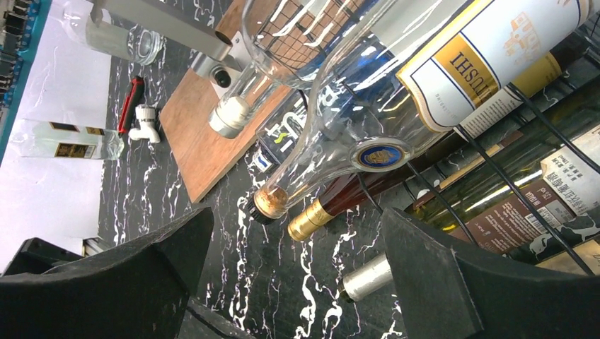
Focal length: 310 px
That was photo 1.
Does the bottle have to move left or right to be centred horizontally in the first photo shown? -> right
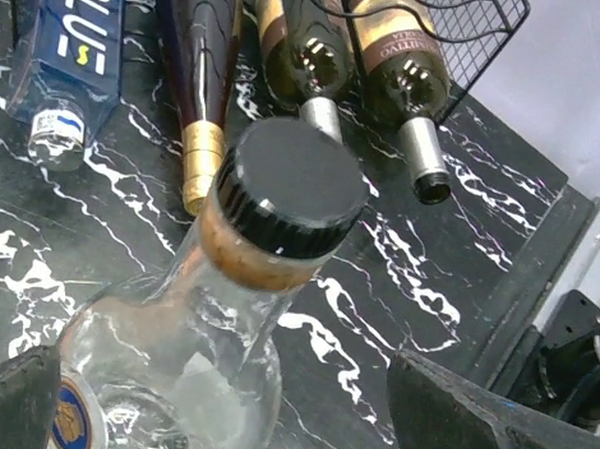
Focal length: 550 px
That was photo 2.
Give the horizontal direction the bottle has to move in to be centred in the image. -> right
